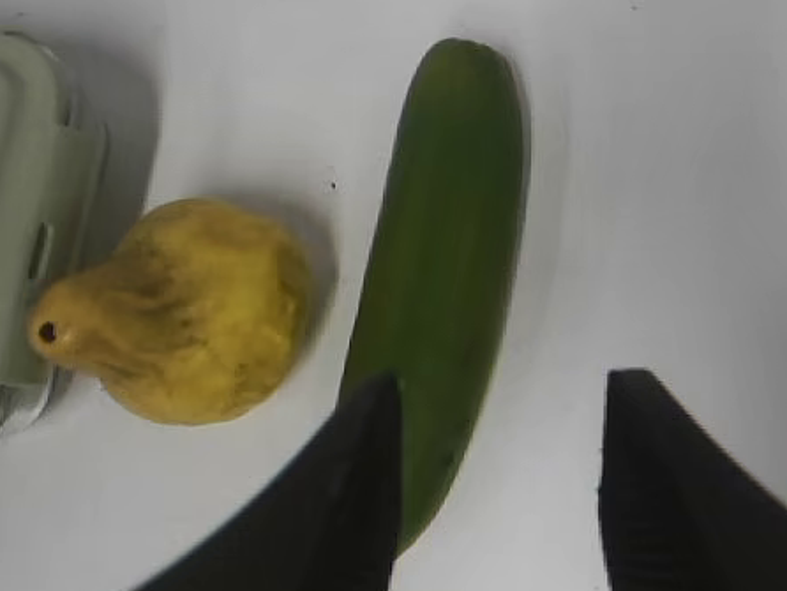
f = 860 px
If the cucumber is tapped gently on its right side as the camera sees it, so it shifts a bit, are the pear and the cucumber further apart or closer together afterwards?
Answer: closer together
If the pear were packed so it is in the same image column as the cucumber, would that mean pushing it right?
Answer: yes
